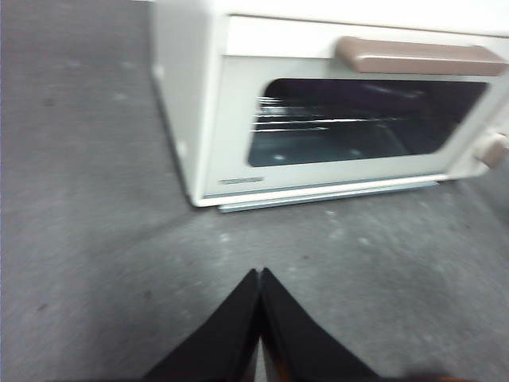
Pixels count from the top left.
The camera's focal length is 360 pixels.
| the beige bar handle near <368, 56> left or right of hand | Right |
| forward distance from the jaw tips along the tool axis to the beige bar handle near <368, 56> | 13.0 cm |
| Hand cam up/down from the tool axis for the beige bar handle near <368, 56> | Up |
